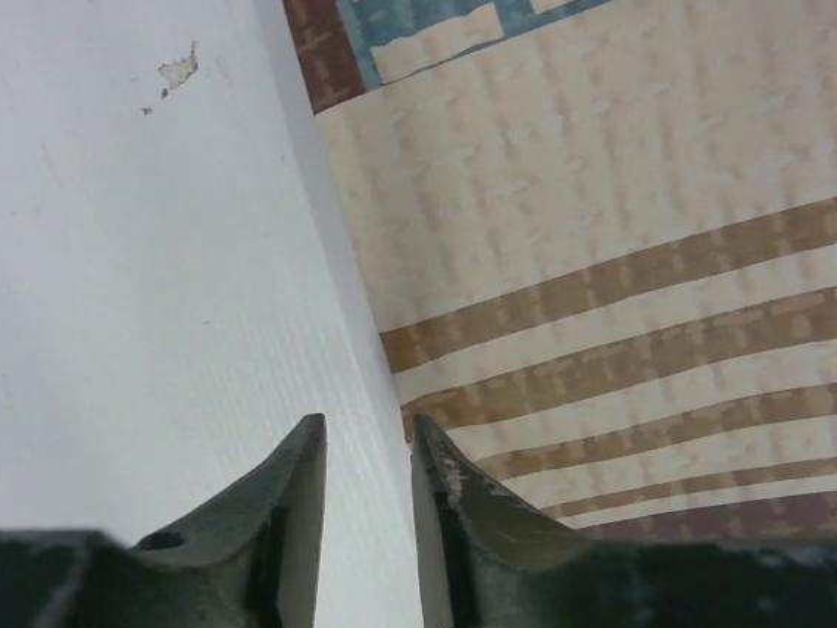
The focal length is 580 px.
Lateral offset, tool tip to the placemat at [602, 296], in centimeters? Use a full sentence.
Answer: The lateral move that lines the hand up with the placemat at [602, 296] is 6.6 cm to the right.
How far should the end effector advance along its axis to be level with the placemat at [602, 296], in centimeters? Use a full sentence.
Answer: Projected onto the approach axis, the distance from the fingertips to the placemat at [602, 296] comes to 3.4 cm.
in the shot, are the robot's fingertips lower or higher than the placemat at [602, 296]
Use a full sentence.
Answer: The robot's fingertips are lower in the shot.
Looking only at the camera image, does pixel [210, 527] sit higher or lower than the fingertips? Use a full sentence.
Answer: In the camera image, pixel [210, 527] appears lower than the fingertips.
